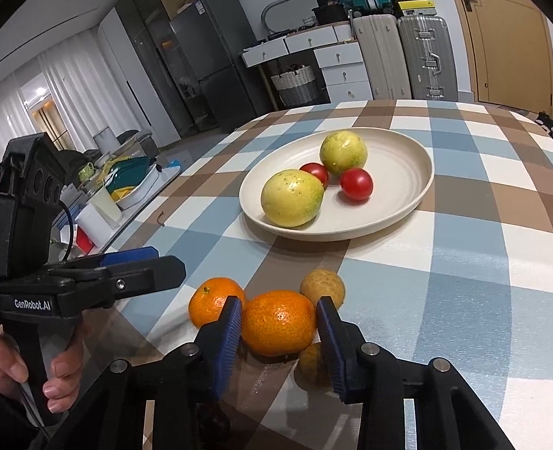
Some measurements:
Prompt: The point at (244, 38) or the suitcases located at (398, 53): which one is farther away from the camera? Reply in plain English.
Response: The point at (244, 38) is the more distant one.

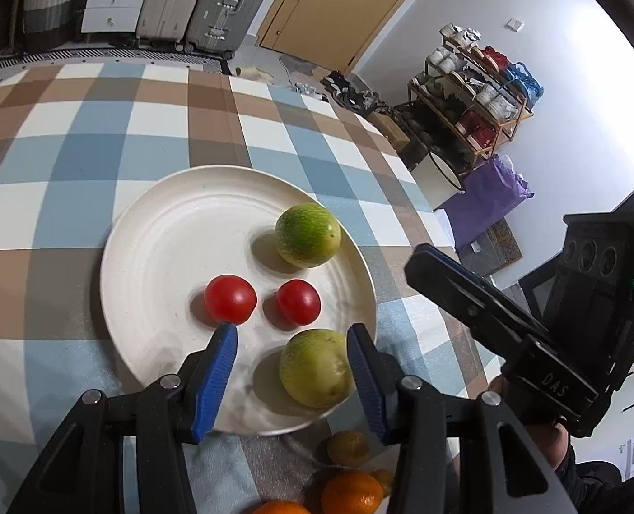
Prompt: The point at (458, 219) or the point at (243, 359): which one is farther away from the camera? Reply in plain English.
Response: The point at (458, 219) is the more distant one.

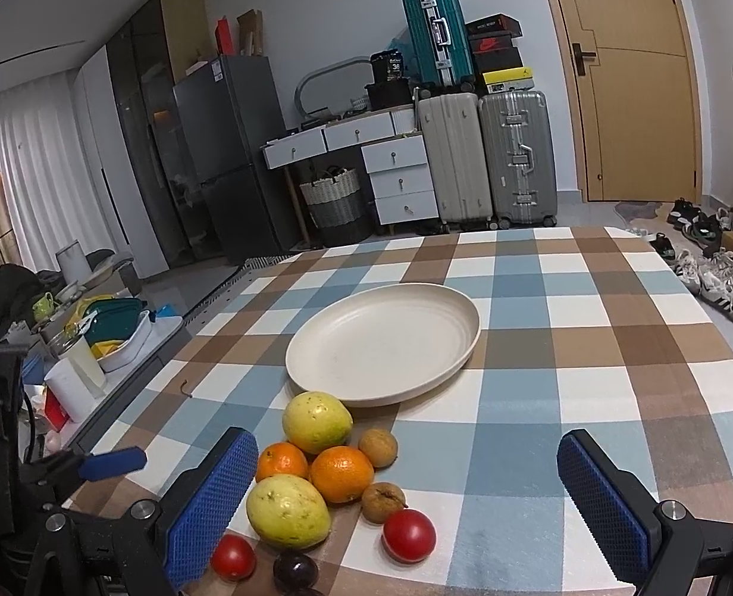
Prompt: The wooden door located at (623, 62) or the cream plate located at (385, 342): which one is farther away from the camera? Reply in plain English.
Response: The wooden door is the more distant one.

